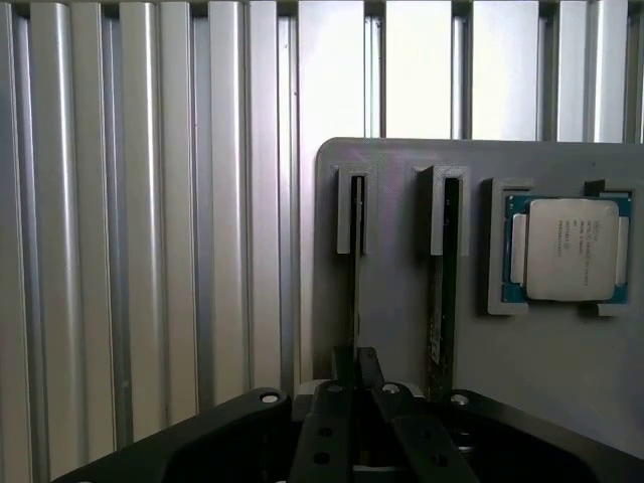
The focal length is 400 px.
Which is at less depth: the square silver processor chip at pixel (568, 246) or the spot at (404, 446)?
Answer: the spot at (404, 446)
Tell me which of the spot at (401, 427) and the ram at pixel (357, 292) is more distant from the lens.
Answer: the ram at pixel (357, 292)
Between the gray holder plate at pixel (397, 301) and the spot at (400, 398), which is further from where the shot was taken?
Answer: the gray holder plate at pixel (397, 301)
Measure the ram at pixel (357, 292) to the square silver processor chip at pixel (568, 246), straight line.
Answer: 8.9 cm
the camera and the spot at (383, 69) less than 10 cm apart? Reply YES or NO.
Answer: NO
